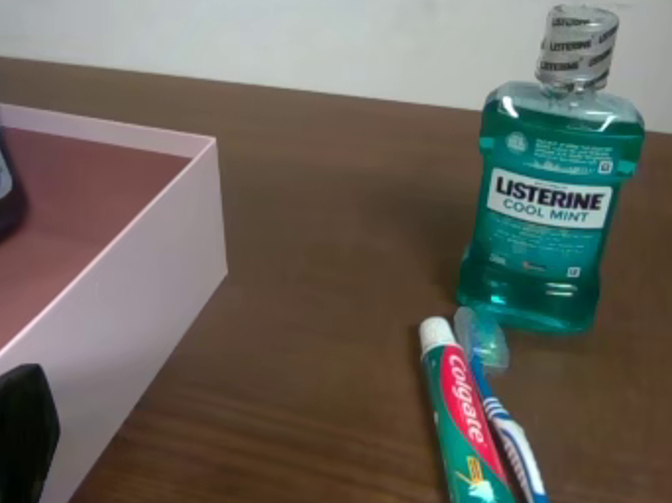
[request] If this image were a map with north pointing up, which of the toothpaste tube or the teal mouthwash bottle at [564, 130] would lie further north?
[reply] The teal mouthwash bottle.
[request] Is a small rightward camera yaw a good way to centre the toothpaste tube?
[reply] Yes.
